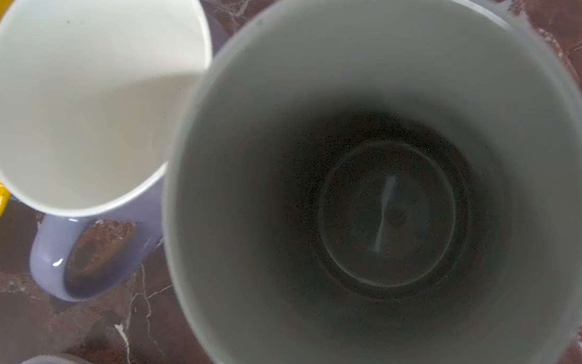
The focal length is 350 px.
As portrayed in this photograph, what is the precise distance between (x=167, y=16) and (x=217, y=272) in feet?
0.357

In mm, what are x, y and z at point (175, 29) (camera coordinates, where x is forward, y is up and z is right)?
(153, 58, -46)

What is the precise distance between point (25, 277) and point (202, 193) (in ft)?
0.684

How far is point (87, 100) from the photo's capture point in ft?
0.538

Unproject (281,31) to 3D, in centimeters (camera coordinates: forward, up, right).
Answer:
(7.6, 3.0, -0.1)

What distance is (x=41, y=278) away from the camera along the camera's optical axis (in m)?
0.143

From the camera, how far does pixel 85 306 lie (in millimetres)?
219

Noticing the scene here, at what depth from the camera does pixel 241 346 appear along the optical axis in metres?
0.073

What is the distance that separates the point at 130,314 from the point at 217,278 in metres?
0.156

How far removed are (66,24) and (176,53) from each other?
3.9cm

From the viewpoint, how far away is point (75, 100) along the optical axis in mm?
160

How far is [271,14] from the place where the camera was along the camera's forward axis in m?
0.073

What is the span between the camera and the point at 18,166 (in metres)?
0.135

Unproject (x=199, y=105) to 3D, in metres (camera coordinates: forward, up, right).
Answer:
(0.076, 0.015, -0.018)

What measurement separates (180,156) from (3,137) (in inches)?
3.89

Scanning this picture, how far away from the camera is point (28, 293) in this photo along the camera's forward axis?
0.755ft

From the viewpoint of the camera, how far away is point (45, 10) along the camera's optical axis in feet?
0.473
